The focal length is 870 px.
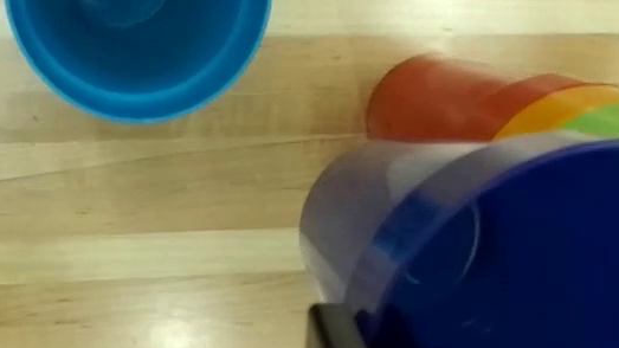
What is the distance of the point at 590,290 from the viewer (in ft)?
0.73

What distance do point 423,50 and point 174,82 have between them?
18.9cm

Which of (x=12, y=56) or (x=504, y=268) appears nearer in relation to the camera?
(x=504, y=268)

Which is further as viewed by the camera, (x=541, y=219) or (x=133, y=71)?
(x=133, y=71)

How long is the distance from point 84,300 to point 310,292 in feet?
0.43

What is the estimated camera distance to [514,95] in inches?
13.68

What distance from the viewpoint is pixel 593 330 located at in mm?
220

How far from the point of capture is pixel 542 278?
239 millimetres

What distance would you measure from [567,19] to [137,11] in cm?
23.0

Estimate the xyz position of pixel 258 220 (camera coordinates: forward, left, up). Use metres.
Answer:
(0.484, 0.029, -0.026)

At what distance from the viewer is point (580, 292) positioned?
22.6 cm

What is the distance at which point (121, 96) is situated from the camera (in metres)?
0.32

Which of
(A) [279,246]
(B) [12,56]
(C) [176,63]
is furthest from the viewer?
(A) [279,246]

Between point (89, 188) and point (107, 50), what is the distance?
0.302 feet

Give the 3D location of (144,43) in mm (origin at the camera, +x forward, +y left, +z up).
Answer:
(408, 77, 61)

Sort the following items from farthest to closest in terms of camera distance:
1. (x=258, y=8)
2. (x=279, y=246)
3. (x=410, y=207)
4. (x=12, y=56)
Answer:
(x=279, y=246)
(x=12, y=56)
(x=258, y=8)
(x=410, y=207)

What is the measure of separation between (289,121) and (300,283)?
0.314 feet

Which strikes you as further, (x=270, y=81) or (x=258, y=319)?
(x=258, y=319)

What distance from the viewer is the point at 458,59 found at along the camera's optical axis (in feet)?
1.59

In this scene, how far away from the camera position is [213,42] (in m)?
0.34

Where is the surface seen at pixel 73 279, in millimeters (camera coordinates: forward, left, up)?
(466, 130, -58)

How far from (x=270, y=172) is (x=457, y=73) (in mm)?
118

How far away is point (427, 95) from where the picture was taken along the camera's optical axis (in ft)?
1.35
